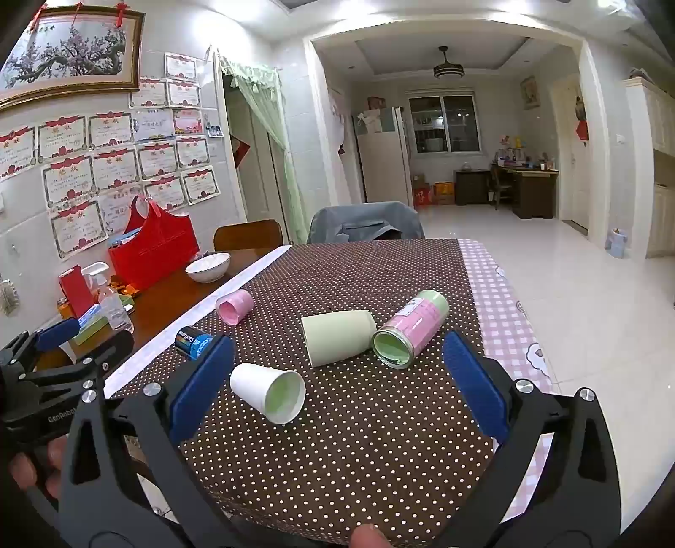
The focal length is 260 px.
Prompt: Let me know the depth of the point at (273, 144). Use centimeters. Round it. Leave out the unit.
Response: 235

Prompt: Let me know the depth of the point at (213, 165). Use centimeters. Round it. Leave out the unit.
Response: 146

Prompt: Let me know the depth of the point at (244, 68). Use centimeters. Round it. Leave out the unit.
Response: 159

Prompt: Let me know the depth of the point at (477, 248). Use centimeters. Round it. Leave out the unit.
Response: 70

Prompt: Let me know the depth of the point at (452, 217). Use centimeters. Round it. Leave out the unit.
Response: 363

